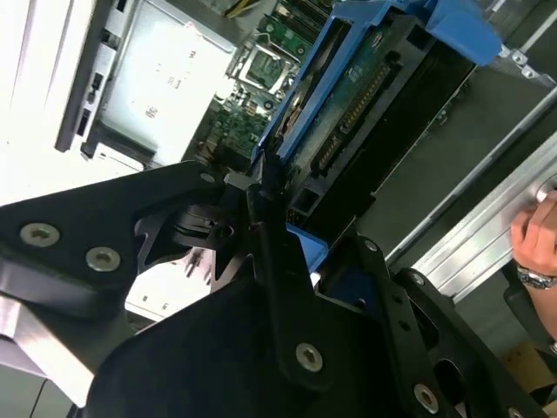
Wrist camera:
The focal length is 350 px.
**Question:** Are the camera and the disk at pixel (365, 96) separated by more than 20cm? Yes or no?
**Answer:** No.

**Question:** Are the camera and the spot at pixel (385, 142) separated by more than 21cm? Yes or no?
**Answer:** No.

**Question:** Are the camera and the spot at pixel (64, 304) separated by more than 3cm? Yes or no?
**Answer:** Yes.

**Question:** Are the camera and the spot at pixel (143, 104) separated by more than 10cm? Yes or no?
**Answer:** Yes.

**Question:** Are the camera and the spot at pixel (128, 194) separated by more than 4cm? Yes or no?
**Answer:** Yes.

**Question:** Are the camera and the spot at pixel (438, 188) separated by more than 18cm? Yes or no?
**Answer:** Yes.

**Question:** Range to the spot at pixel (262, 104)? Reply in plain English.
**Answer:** Its depth is about 43.4cm.

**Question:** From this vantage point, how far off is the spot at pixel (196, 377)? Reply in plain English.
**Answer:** The depth is 5.9cm.

